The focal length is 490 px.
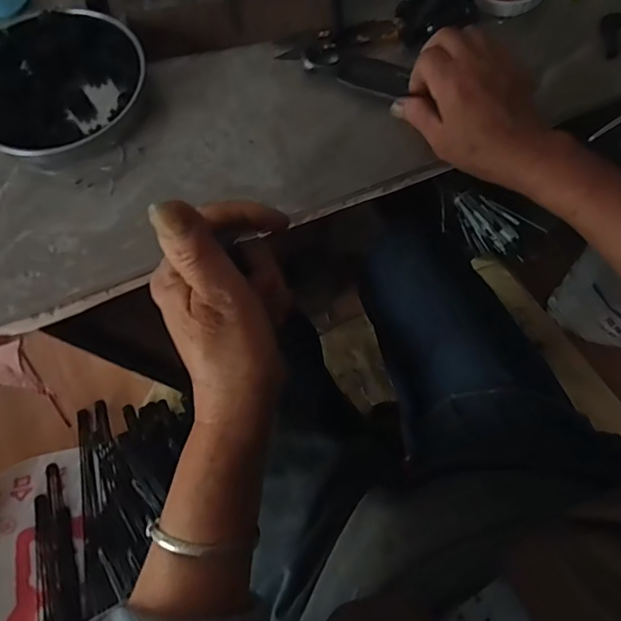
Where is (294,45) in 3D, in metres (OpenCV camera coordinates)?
(-0.014, -0.237, 0.426)

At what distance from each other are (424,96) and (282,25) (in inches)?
6.07

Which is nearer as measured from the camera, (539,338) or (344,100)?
(344,100)

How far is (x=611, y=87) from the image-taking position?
419 millimetres

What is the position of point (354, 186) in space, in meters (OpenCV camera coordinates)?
(0.036, -0.100, 0.389)

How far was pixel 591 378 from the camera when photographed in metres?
1.105

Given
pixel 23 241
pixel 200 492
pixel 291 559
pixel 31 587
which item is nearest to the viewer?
pixel 200 492

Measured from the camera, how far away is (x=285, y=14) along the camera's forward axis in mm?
421

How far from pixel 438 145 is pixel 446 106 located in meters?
0.034

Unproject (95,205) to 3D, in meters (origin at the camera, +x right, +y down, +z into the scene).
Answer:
(-0.166, -0.083, 0.394)

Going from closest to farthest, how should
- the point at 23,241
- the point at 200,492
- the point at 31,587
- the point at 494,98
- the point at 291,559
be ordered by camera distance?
the point at 200,492, the point at 494,98, the point at 23,241, the point at 291,559, the point at 31,587

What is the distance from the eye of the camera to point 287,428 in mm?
483

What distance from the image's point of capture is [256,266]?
11.03 inches

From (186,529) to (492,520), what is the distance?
0.204 metres

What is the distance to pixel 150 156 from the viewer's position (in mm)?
402

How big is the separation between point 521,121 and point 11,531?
4.001ft

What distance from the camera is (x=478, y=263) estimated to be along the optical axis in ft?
3.828

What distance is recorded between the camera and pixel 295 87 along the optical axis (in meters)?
0.414

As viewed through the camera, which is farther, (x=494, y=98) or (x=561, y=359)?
(x=561, y=359)

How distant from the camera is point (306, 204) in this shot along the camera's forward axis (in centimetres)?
38.2

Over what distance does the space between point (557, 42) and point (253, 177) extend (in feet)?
0.984

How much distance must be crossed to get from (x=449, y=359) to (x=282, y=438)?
195 mm

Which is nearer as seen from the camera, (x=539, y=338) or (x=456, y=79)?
(x=456, y=79)
